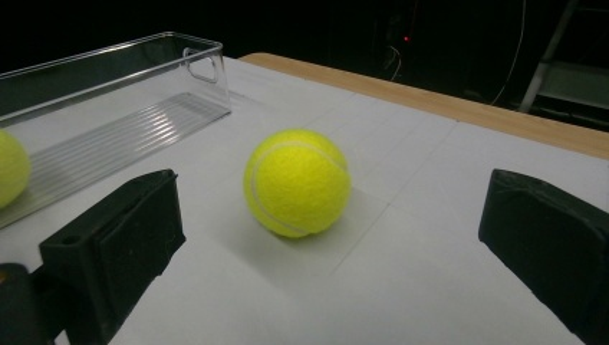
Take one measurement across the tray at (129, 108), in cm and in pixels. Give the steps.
Actual size: about 17.2 cm
Opposite edges: (24, 145), (227, 93)
Size in pixels = sqrt((227 - 24)^2 + (145 - 93)^2) = 210 px
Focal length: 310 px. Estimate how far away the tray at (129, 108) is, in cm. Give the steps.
Depth = focal length * actual size / size in pixels = 310 * 17.2 / 210 = 25.4 cm
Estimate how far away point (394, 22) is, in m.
1.632
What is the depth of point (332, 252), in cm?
19.1
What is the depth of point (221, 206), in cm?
22.7
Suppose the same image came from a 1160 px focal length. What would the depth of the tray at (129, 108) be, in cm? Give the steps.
Depth = focal length * actual size / size in pixels = 1160 * 17.2 / 210 = 95.0 cm
